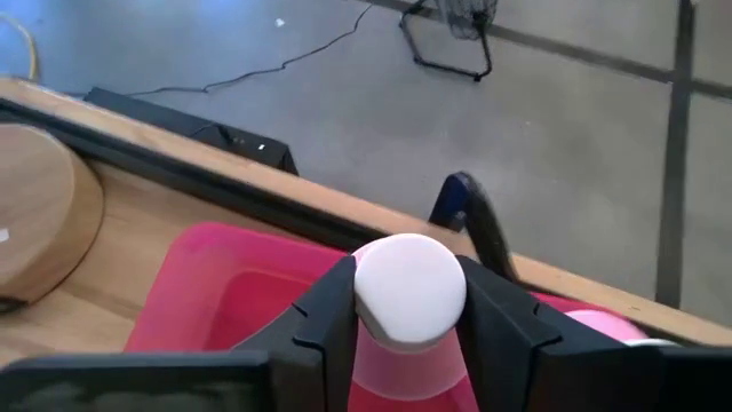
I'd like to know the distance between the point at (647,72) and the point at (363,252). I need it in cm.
Approximately 193.4 cm

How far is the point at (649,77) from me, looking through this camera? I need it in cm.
Approximately 152.6 cm

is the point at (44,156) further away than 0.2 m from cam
Yes

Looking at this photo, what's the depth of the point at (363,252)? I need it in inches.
Approximately 4.0 in

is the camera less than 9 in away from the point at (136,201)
No

